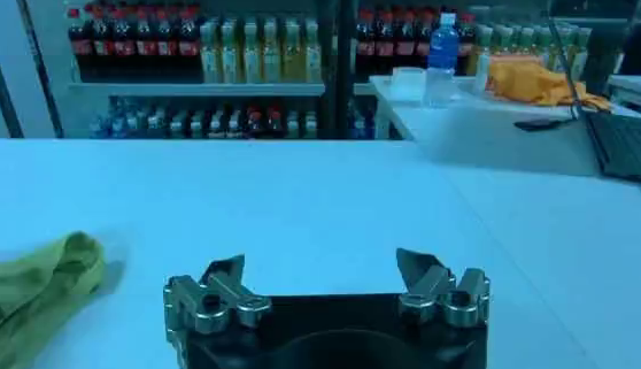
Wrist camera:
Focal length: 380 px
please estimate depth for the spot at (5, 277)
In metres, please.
roughly 0.322 metres
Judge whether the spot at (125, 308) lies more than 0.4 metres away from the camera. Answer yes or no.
no
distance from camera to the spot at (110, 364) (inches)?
roughly 11.5 inches
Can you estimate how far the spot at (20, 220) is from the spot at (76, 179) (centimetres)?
roughly 10.3 centimetres
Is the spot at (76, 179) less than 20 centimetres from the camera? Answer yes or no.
no
